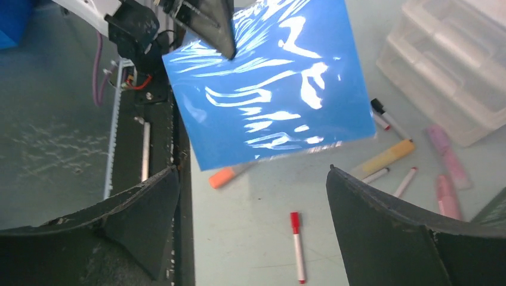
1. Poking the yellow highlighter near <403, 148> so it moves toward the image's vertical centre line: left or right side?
Right
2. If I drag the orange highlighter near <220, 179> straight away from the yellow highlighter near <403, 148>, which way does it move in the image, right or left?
Left
